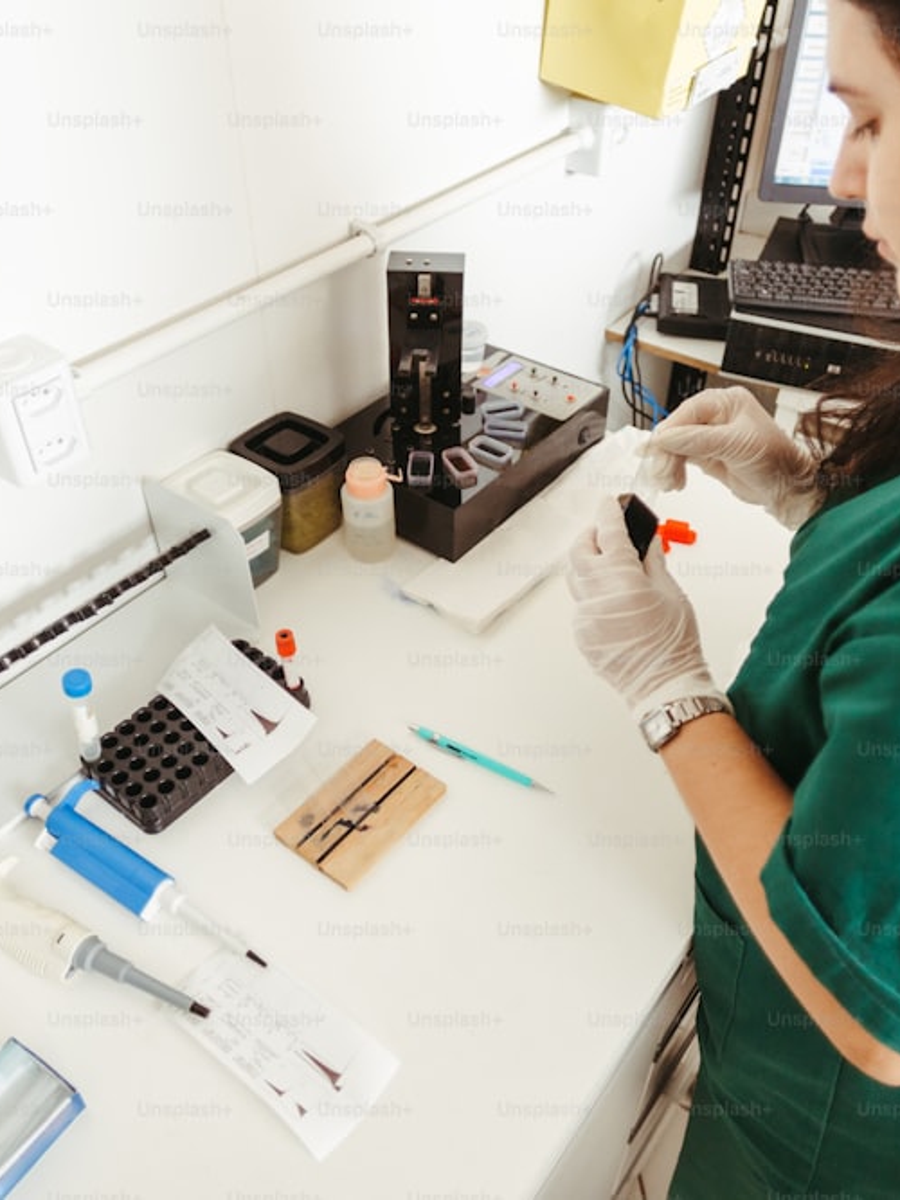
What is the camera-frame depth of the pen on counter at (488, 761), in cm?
103.5
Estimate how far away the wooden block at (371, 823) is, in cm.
98.3
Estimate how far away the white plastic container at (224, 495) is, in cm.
115.7
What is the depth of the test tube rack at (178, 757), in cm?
99.0
